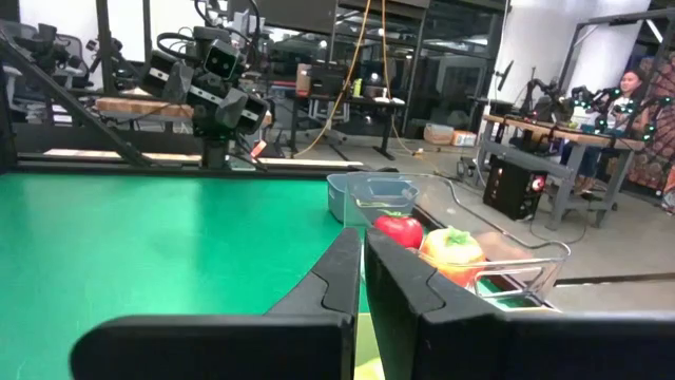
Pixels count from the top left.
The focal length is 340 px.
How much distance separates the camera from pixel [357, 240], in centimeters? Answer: 9.5 cm
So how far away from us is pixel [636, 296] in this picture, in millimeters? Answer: 2088 mm
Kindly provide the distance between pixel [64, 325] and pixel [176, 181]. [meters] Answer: 0.401 m
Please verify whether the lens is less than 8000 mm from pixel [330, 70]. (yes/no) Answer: Yes
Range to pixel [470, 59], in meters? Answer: 4.902 m
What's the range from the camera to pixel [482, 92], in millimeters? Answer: 5006 mm
